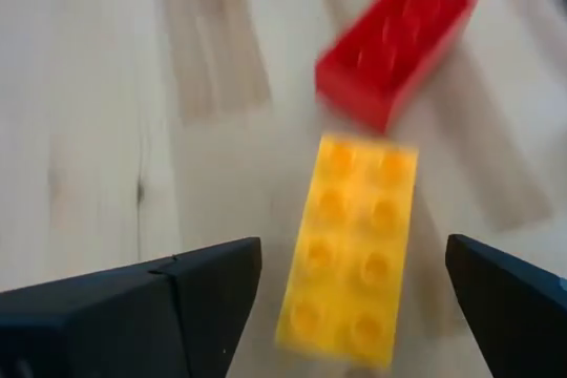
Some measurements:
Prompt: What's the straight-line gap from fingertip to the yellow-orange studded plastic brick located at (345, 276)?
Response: 0.7 inches.

